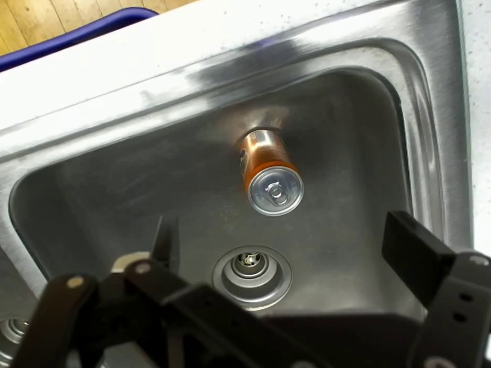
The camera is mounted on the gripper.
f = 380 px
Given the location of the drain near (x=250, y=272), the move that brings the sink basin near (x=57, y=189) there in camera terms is 24 centimeters right, 13 centimeters down and 15 centimeters forward.
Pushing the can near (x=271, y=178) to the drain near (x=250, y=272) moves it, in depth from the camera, farther
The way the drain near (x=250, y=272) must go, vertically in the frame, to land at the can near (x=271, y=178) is up.
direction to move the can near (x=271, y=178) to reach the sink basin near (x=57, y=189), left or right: left
